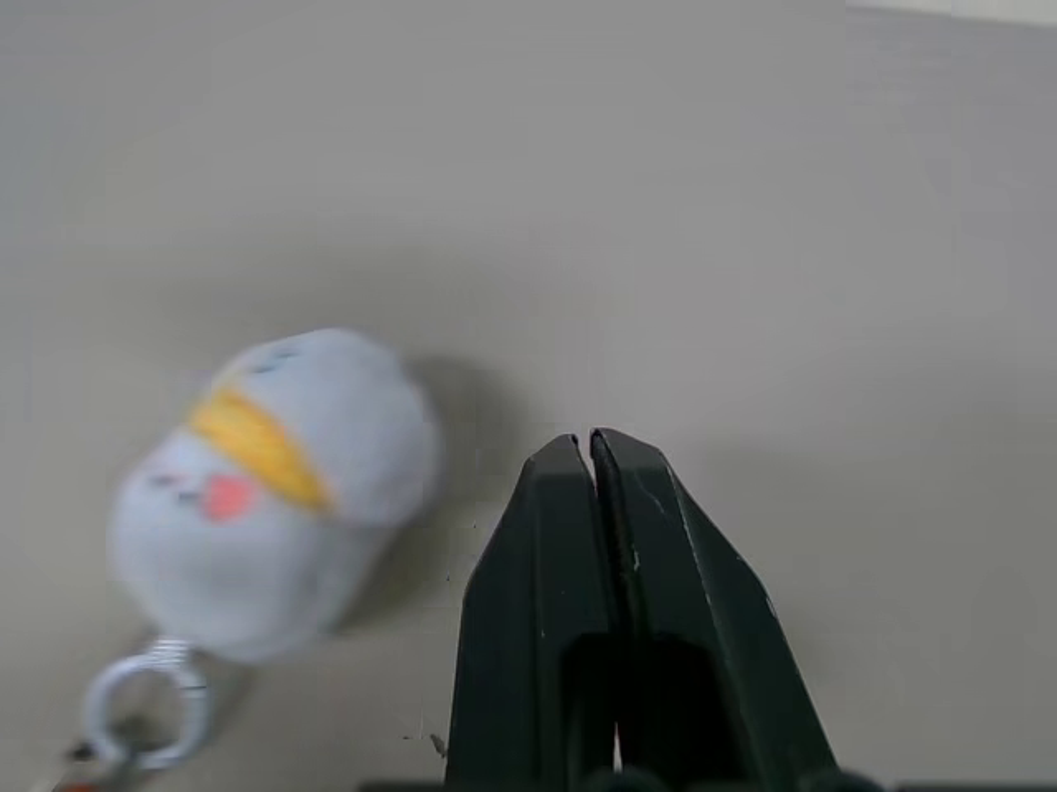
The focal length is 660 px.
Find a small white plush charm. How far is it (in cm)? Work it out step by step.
Position in the image: (273, 487)
Opposite edges: (162, 631), (398, 362)
Span in the image = sqrt((398 - 162)^2 + (631 - 362)^2) = 358 px
Real span: about 7.1 cm
Distance = focal length * real span / span in the image = 660 * 7.1 / 358 = 13.1 cm
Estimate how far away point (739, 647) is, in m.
0.061
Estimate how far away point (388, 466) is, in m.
0.135
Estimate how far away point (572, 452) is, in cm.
8.8
